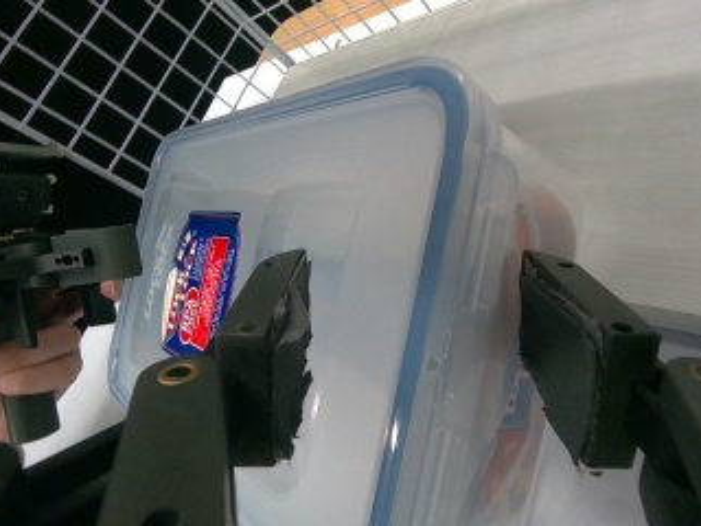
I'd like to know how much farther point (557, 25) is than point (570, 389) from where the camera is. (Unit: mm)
123

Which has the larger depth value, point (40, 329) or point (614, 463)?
point (40, 329)

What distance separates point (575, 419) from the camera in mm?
73

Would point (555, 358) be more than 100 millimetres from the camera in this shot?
no

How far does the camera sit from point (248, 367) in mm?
69

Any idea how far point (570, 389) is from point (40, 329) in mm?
284

